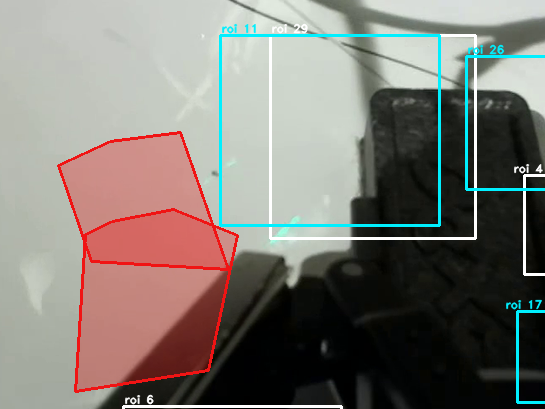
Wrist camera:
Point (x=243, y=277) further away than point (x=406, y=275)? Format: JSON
{"value": false}
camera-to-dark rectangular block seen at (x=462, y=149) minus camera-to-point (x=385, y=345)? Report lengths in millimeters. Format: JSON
{"value_mm": 80}
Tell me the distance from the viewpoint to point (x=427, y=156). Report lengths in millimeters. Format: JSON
{"value_mm": 172}
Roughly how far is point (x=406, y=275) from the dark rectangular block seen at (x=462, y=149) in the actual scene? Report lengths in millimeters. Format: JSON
{"value_mm": 43}
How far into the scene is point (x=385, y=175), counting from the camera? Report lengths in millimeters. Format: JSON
{"value_mm": 169}
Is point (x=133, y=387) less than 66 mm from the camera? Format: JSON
{"value": false}
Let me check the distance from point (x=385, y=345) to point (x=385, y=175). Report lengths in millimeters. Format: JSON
{"value_mm": 83}
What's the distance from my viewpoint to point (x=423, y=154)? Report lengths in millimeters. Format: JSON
{"value_mm": 172}
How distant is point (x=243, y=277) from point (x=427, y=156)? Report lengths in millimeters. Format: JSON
{"value_mm": 77}
